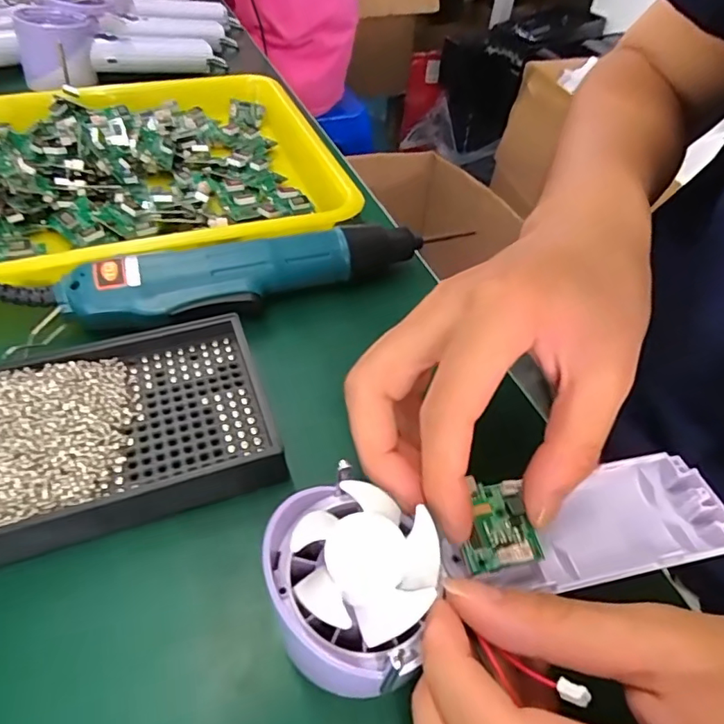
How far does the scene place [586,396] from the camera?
192 millimetres

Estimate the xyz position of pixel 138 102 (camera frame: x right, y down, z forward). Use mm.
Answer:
(-197, -228, 438)

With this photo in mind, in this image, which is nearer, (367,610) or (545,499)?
(367,610)

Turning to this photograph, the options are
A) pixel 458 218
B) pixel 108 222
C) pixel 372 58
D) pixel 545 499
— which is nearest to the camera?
pixel 545 499

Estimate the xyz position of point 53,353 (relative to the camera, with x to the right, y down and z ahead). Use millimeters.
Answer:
(-148, -4, 238)

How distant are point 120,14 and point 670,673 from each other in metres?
0.650

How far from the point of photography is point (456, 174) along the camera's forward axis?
1127 millimetres

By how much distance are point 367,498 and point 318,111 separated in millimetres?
1040

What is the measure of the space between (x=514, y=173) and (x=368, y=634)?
129.1 cm

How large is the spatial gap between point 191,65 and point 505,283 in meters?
0.496

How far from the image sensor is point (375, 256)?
321mm

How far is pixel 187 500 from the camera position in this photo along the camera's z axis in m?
0.212

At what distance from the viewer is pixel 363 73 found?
4.721 ft

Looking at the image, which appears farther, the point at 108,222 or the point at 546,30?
the point at 546,30

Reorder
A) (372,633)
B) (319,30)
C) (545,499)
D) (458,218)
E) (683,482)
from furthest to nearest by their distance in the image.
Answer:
1. (458,218)
2. (319,30)
3. (683,482)
4. (545,499)
5. (372,633)

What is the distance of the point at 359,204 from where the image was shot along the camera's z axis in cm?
34.1

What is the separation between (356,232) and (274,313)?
0.071 metres

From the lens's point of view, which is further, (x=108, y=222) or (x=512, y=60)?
(x=512, y=60)

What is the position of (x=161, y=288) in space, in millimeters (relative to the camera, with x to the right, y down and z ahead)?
(-108, -39, 270)

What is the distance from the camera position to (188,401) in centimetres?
23.9

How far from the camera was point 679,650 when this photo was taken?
0.478 ft

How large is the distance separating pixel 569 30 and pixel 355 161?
0.728 meters

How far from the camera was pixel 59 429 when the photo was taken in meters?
0.216
